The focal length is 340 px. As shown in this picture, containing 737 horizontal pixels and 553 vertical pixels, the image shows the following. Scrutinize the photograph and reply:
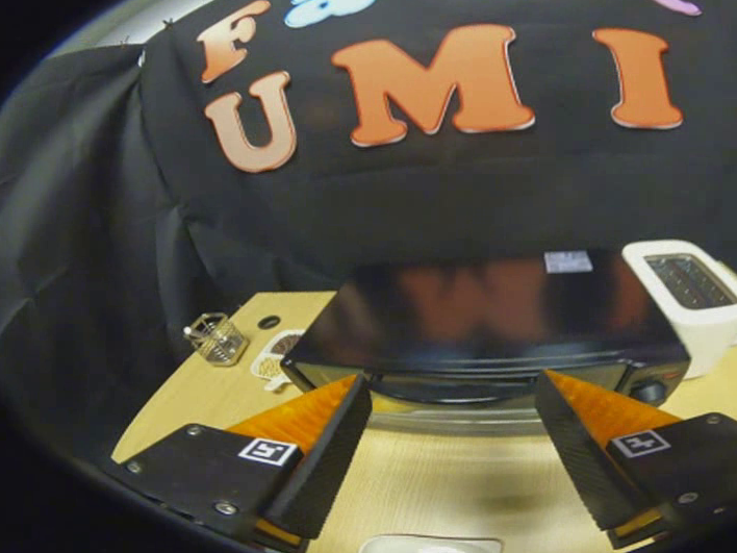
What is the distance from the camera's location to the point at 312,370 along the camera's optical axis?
1.021ft

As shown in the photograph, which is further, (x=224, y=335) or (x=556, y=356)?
(x=224, y=335)

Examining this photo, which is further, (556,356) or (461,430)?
(461,430)

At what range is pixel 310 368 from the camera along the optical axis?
0.31 meters

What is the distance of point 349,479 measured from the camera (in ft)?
1.21

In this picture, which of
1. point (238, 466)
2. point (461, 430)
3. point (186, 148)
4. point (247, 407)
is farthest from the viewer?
point (186, 148)

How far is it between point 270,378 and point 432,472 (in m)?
0.35

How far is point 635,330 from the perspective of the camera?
214 mm

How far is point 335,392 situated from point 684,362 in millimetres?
248

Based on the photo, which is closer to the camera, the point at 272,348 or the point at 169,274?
the point at 272,348

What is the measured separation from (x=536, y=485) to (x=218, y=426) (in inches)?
19.93

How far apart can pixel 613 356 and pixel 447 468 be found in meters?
0.26

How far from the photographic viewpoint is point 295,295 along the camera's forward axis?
90.0 centimetres

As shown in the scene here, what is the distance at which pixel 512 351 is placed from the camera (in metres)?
0.25

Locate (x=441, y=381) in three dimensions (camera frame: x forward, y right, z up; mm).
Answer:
(257, 55, -97)

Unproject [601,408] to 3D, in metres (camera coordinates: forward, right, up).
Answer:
(0.092, 0.079, -0.056)

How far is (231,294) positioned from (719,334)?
1.22 meters

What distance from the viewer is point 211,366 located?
0.69 meters

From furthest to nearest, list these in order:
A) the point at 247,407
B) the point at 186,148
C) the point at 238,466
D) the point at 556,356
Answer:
1. the point at 186,148
2. the point at 247,407
3. the point at 556,356
4. the point at 238,466

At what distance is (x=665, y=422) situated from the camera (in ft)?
0.23

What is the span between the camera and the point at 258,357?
66.1 centimetres

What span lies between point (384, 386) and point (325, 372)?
6.2 cm

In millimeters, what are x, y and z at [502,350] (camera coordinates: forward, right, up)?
(255, 105, -70)
